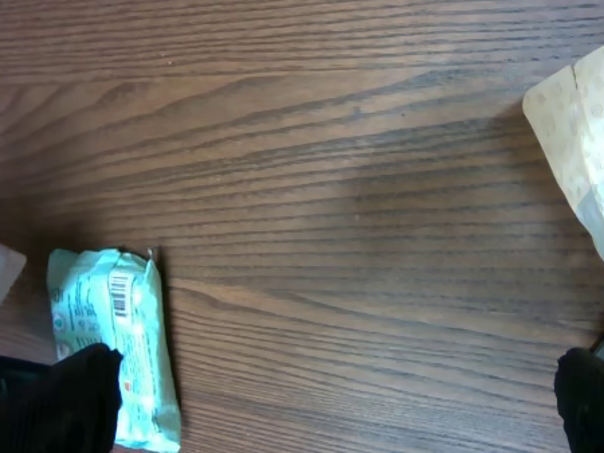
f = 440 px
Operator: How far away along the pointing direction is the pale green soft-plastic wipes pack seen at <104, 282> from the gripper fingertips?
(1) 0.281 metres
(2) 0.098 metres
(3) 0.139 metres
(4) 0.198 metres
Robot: (3) 0.139 metres
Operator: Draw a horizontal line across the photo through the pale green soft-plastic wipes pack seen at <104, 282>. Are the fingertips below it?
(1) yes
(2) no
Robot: (1) yes
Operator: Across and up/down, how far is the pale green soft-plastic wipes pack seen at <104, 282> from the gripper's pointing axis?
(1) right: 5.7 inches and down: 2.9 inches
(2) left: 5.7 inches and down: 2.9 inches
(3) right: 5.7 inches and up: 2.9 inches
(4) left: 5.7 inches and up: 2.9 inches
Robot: (2) left: 5.7 inches and down: 2.9 inches
